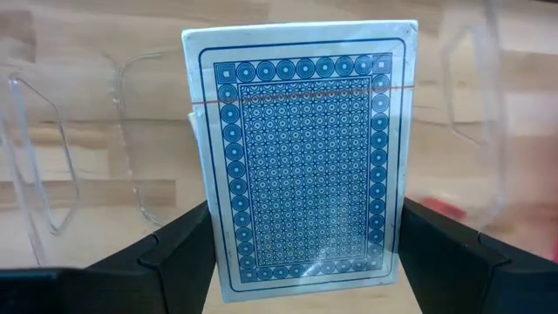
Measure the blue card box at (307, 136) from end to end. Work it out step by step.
True size ≈ 8.3 cm
Opposite edges: (299, 22), (318, 291)
Size in pixels = √((318 - 299)² + (291 - 22)²) = 270 px
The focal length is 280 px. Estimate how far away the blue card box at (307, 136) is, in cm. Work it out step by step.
Depth = focal length × true size / size in pixels = 280 × 8.3 / 270 = 8.6 cm
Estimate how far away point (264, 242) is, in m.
0.09
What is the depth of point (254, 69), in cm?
7.4
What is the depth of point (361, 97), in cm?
7.8
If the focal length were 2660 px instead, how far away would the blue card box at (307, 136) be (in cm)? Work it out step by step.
Depth = focal length × true size / size in pixels = 2660 × 8.3 / 270 = 81.8 cm
